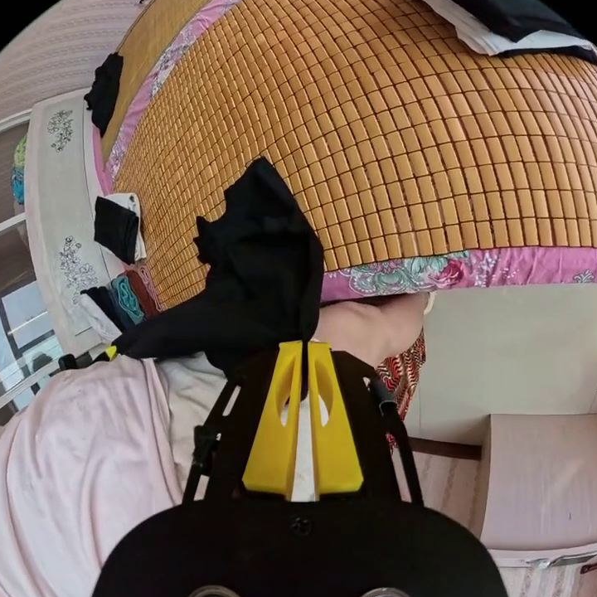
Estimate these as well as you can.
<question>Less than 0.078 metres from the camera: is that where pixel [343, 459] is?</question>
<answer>Yes.</answer>
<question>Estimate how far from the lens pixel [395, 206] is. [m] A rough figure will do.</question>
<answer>Around 0.31 metres.</answer>
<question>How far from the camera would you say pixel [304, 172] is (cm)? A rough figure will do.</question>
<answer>Around 38 centimetres.</answer>
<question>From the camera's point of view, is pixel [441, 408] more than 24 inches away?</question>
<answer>Yes.</answer>
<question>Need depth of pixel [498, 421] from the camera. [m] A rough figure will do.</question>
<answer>Around 0.63 metres.</answer>
